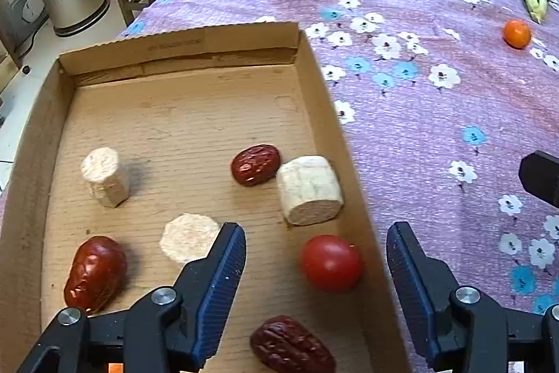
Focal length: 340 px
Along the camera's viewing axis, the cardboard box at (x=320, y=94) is 22 centimeters out.
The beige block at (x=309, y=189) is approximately 3 centimeters in width.
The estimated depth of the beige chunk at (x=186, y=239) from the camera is 16 centimeters.
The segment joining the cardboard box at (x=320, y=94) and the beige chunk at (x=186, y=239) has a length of 13 centimeters.
